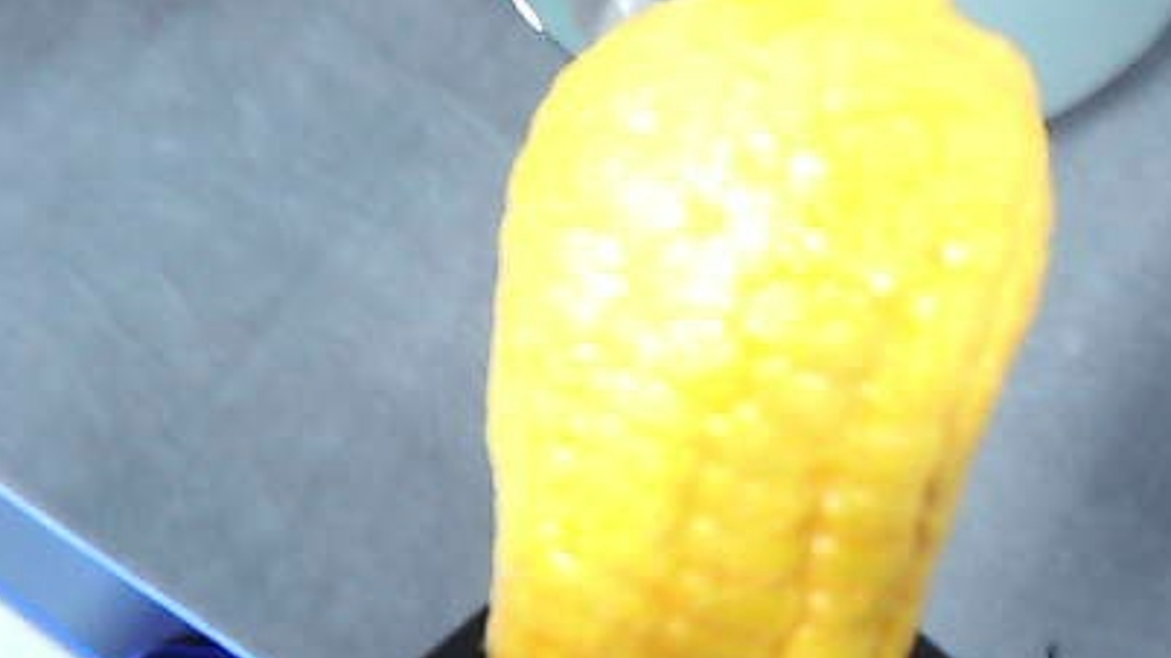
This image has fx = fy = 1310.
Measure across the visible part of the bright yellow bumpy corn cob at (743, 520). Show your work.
Actual size ≈ 3.3 cm
Edges: (499, 499), (941, 537)
Size in the image = √((941 - 499)² + (537 - 499)²) = 444 px
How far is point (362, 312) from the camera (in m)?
0.41
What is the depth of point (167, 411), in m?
0.41
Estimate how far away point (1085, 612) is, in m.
0.39
